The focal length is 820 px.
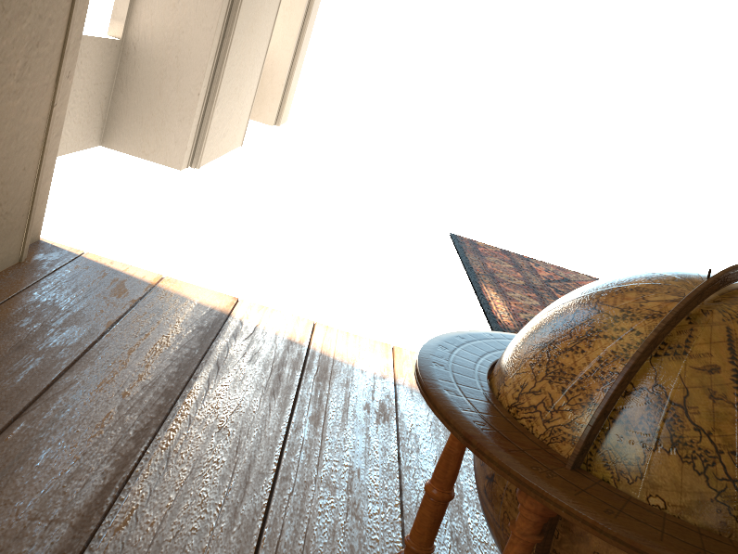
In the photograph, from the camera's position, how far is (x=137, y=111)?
871cm

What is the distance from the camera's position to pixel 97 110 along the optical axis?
838cm

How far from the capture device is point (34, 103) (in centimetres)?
419

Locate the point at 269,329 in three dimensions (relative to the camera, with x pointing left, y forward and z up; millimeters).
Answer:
(592, 4849, -314)

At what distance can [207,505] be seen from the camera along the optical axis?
113 inches

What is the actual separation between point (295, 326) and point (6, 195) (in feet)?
5.95

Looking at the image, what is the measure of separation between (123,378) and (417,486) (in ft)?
4.54

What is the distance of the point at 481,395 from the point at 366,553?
1307 mm

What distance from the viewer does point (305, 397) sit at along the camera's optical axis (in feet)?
13.3

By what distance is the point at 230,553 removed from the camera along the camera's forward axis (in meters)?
2.66

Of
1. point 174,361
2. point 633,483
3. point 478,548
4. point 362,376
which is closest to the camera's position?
point 633,483

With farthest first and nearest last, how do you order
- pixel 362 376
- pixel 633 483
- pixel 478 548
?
pixel 362 376, pixel 478 548, pixel 633 483

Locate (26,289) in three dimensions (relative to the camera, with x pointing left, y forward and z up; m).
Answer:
(1.81, 4.27, -0.06)

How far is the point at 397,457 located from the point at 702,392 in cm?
228

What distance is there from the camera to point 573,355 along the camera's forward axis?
1.76 meters

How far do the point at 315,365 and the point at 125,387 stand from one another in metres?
1.25

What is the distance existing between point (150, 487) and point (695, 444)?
6.41 feet

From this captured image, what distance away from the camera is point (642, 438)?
5.24ft

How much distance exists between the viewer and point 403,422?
4.15m

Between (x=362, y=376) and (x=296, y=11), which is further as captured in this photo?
(x=296, y=11)

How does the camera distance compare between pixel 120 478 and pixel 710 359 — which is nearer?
pixel 710 359

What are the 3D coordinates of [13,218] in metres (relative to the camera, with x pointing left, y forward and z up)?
(1.91, 4.36, 0.31)

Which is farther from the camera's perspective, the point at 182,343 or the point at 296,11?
the point at 296,11
